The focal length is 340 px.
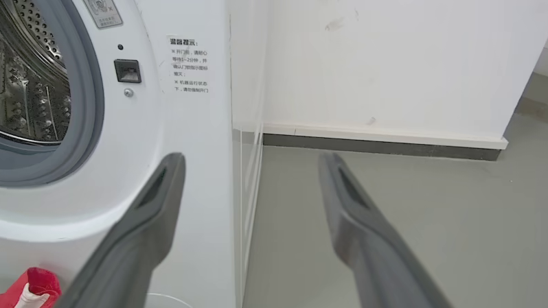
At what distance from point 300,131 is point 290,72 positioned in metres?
0.184

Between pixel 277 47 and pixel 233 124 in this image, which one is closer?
pixel 233 124

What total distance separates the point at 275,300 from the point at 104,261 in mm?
631

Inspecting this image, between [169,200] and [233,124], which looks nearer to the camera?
[169,200]

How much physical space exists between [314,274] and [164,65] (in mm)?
554

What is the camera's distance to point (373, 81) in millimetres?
906

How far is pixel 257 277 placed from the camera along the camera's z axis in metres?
0.687

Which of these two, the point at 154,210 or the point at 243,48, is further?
the point at 243,48

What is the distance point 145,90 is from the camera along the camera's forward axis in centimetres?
31.3

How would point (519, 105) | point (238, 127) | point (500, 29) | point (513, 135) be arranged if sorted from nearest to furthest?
point (238, 127) → point (500, 29) → point (513, 135) → point (519, 105)

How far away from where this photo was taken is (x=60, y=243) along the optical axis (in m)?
0.435

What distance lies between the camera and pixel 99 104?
0.328m

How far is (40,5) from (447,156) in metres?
1.036

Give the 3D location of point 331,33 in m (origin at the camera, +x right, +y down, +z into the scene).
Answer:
(0.140, -0.300, 0.842)

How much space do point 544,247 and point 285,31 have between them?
2.514ft

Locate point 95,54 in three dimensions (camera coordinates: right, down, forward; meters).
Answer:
(-0.165, -0.092, 0.297)

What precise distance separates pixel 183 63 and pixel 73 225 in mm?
303

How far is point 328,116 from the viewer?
0.983 meters

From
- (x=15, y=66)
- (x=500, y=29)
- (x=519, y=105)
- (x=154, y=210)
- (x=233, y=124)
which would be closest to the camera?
(x=154, y=210)

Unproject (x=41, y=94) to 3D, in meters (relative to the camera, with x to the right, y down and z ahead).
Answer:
(-0.443, -0.114, 0.605)

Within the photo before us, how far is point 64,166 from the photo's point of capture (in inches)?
14.91

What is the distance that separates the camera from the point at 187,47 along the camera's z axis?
0.878 ft

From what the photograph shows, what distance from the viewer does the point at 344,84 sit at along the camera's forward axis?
0.920 m
